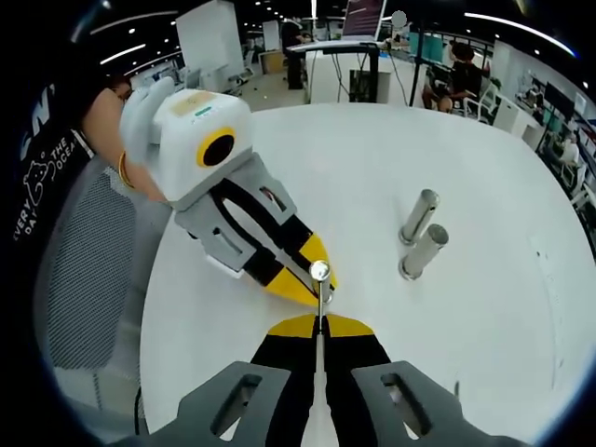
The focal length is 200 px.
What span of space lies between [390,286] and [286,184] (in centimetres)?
18.1

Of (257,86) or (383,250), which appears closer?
(383,250)

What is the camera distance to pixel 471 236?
0.635ft

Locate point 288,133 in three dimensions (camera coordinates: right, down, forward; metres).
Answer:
(-0.042, -0.181, 0.349)

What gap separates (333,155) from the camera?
29.5 cm

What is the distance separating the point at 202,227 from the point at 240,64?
420.2cm

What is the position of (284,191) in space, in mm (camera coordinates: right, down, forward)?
(-20, -29, 157)

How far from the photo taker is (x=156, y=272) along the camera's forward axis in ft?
0.642

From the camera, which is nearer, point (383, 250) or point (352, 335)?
point (352, 335)

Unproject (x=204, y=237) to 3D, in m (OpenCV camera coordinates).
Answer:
(-0.073, 0.006, 0.124)

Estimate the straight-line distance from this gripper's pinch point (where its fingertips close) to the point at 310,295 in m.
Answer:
0.021

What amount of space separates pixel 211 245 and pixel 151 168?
68 millimetres

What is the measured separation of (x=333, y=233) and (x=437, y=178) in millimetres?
195

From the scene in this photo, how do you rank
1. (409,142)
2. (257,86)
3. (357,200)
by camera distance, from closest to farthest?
(357,200)
(409,142)
(257,86)

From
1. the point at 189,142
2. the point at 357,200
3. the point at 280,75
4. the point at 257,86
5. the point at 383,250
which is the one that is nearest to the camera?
the point at 189,142

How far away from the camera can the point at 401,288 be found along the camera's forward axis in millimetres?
170

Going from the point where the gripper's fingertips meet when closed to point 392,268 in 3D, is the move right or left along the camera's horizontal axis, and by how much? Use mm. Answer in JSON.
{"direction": "right", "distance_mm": 78}

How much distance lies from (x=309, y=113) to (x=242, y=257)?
400mm

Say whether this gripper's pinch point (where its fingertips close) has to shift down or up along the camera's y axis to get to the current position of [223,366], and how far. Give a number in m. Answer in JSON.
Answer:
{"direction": "down", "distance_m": 0.065}

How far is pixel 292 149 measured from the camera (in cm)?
31.4

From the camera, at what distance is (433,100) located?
1408 millimetres

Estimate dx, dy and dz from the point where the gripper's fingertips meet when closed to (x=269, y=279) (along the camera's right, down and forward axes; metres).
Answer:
(-0.032, -0.025, 0.008)

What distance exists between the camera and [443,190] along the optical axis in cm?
24.0

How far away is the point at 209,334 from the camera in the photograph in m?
0.154

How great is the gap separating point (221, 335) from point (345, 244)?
0.156 metres

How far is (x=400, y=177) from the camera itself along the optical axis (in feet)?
0.849
